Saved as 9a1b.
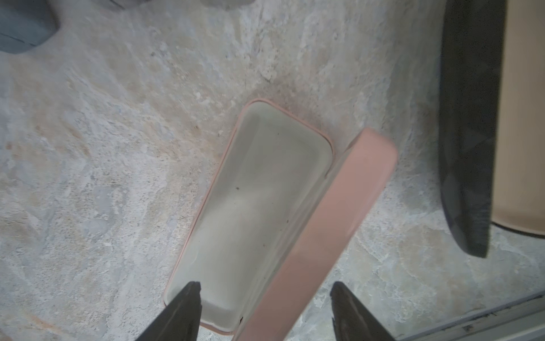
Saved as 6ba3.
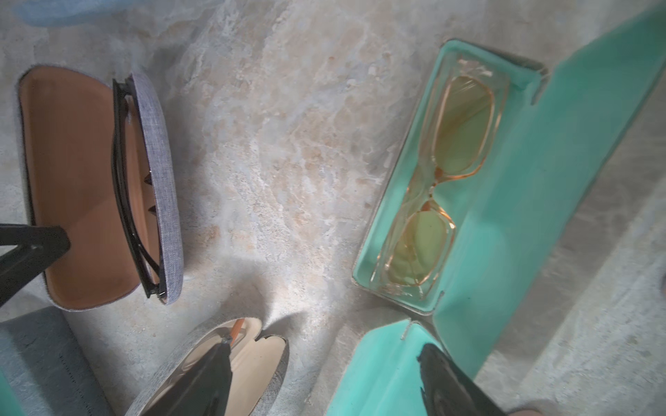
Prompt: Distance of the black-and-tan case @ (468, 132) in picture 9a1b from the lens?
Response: approx. 0.090 m

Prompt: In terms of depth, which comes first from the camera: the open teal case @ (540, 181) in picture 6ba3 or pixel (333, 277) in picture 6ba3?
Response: the open teal case @ (540, 181) in picture 6ba3

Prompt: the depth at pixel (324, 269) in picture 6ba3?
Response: approx. 0.197 m

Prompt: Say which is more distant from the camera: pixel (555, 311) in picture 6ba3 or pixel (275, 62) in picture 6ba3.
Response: pixel (275, 62) in picture 6ba3

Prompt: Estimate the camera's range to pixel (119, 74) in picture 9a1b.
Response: approx. 0.127 m

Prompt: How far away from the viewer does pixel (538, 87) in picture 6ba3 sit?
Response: approx. 0.140 m

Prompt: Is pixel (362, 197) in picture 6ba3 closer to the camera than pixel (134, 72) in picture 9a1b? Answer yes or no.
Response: no

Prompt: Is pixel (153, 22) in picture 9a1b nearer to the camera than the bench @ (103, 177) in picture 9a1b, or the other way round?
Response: pixel (153, 22) in picture 9a1b

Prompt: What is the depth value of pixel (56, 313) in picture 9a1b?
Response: approx. 0.168 m

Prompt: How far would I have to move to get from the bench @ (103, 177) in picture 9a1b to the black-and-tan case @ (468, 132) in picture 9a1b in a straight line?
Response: approx. 0.223 m

